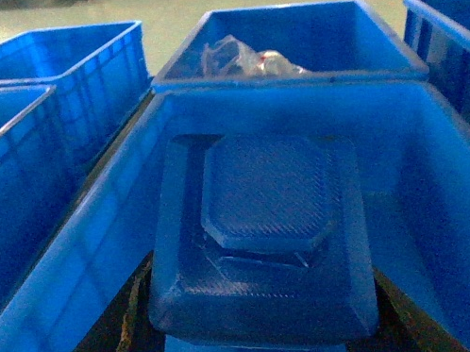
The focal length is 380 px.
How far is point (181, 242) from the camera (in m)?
0.073
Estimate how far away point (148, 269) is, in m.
0.079
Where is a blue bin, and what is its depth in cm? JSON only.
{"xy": [355, 30], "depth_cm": 80.8}
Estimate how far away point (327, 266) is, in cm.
6.9
